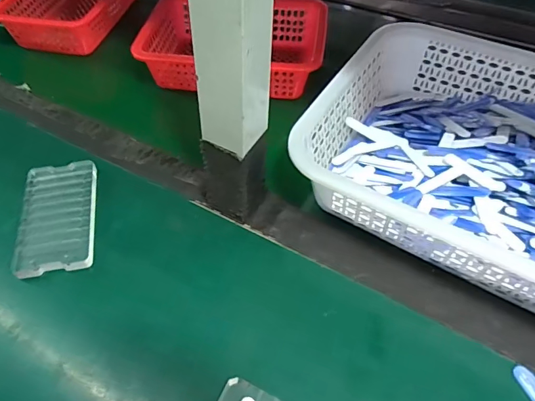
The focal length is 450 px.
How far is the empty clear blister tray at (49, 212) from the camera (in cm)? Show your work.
Opposite edges: (52, 166), (52, 271)
Real size ≈ 10.2 cm
Size in the image = 271 - 166 = 105 px
Depth = focal length × real size / size in the image = 450 × 10.2 / 105 = 43.7 cm
